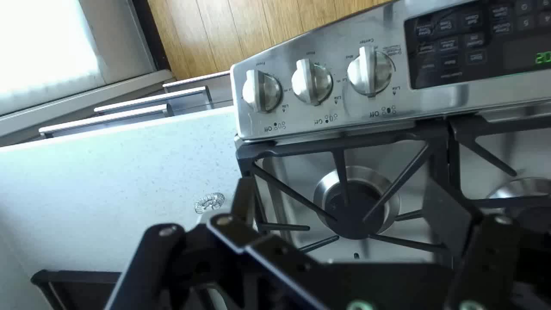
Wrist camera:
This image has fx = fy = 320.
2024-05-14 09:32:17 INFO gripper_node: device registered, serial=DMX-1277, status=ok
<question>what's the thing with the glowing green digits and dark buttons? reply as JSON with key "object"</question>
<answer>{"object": "stove control panel"}</answer>
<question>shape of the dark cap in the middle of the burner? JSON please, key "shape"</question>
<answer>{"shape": "round"}</answer>
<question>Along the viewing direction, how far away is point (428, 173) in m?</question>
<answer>0.403 meters from the camera.</answer>
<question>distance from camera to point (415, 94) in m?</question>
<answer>It's 0.365 meters away.</answer>
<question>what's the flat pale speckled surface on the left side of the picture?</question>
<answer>a countertop</answer>
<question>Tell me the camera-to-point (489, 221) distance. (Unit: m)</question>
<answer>Roughly 0.119 meters.</answer>
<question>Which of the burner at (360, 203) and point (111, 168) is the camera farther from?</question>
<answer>Point (111, 168) is the farther one.</answer>
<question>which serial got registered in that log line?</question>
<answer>The registered serial is DMX-1277.</answer>
